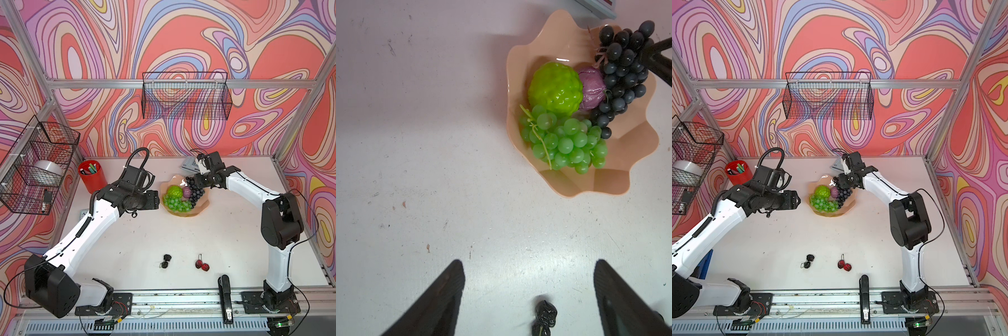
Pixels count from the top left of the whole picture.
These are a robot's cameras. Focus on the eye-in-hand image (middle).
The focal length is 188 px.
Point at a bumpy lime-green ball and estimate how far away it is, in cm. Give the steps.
Location: (555, 87)
Edges: (531, 80), (583, 96)
Size in pixels = sqrt((583 - 531)^2 + (96 - 80)^2) = 54 px
Real size: about 7.3 cm
Distance = focal length * real size / size in pixels = 188 * 7.3 / 54 = 25.4 cm
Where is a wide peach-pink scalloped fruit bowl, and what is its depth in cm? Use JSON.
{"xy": [621, 180], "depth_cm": 28.4}
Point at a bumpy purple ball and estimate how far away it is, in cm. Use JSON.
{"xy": [592, 87], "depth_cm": 27.9}
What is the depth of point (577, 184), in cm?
27.4
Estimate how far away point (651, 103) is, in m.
0.38
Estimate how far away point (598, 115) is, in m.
0.30
